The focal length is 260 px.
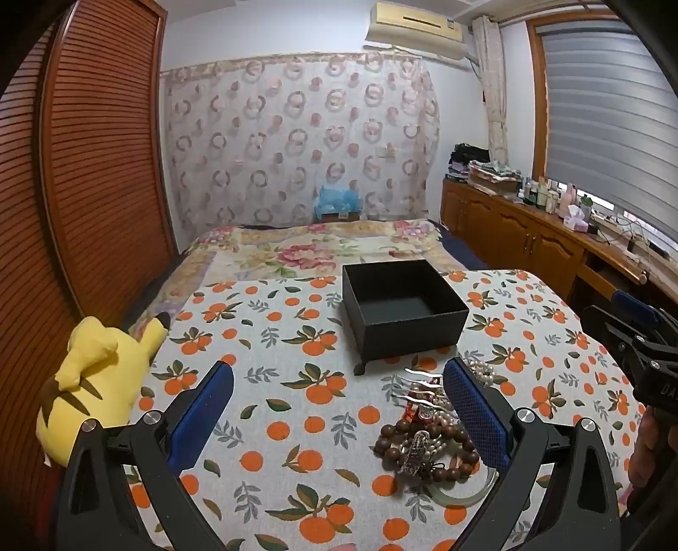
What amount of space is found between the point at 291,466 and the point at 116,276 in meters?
0.933

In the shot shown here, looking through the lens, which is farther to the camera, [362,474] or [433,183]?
[433,183]

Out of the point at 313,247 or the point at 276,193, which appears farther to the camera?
the point at 276,193

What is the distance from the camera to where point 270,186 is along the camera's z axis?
1.975 m

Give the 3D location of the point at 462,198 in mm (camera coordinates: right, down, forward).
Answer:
(1037, -756, 1926)

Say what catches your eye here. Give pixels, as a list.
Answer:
- yellow plush toy [97,382]
- brown wooden bead bracelet [432,452]

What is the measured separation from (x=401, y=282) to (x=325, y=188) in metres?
1.898

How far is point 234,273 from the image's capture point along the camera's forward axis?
1048 mm

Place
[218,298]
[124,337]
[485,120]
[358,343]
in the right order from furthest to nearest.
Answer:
[485,120] > [124,337] > [218,298] > [358,343]

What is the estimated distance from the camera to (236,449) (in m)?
0.193

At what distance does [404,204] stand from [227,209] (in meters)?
1.534

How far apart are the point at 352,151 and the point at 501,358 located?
206.6cm

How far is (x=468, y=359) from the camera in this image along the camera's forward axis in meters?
0.284

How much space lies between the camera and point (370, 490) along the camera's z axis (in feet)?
0.545

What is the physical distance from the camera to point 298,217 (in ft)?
7.068

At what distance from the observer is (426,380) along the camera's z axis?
0.264 metres

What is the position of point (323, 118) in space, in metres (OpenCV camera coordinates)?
(-0.117, -1.353, 1.763)

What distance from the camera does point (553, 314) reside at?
34.5 centimetres
